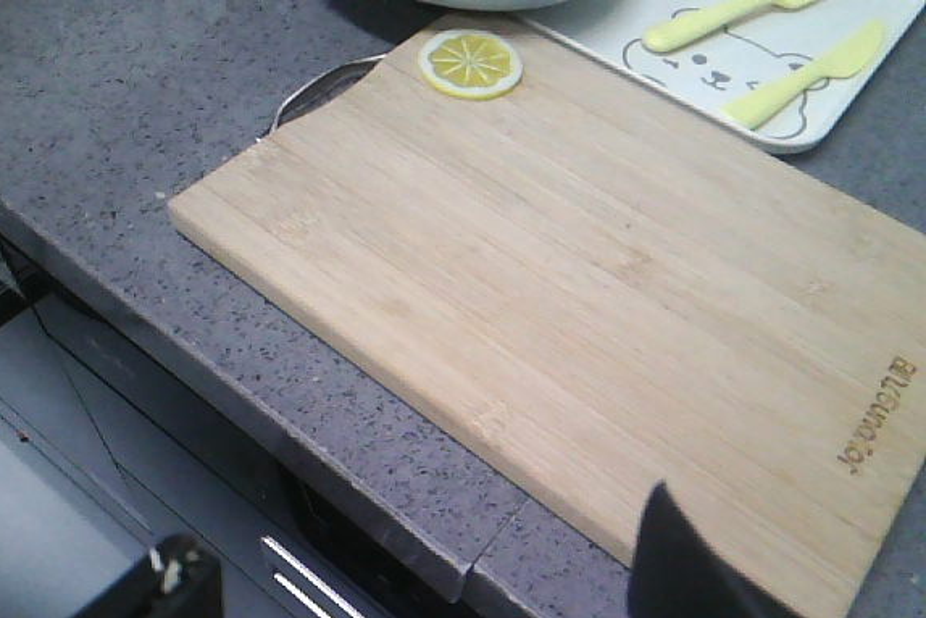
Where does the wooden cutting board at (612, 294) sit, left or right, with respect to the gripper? right
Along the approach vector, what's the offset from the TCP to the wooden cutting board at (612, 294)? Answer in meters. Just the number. 0.253
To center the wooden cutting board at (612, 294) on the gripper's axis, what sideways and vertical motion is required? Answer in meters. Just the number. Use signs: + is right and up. [0.089, -0.024]
